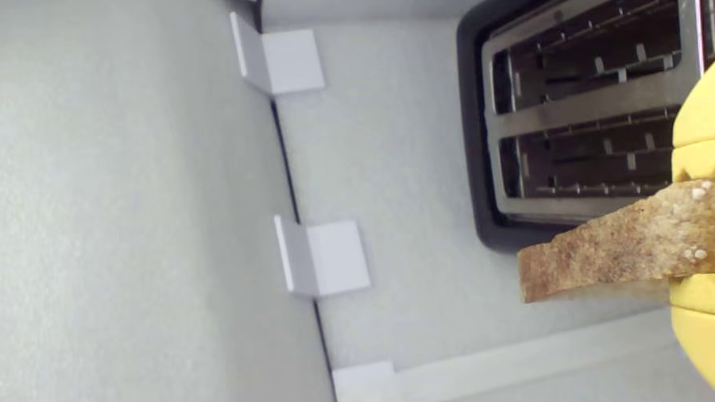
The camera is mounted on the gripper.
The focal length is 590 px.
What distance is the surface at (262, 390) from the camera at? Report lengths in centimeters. Maybe 45.7 centimeters.
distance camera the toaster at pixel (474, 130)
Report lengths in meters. 0.561 meters.
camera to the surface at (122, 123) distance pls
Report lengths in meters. Roughly 0.484 meters.
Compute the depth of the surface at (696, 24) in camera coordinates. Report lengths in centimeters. Estimated at 32.4 centimeters.
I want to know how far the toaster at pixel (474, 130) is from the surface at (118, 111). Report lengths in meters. I get 0.316 meters.
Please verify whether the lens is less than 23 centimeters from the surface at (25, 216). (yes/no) no
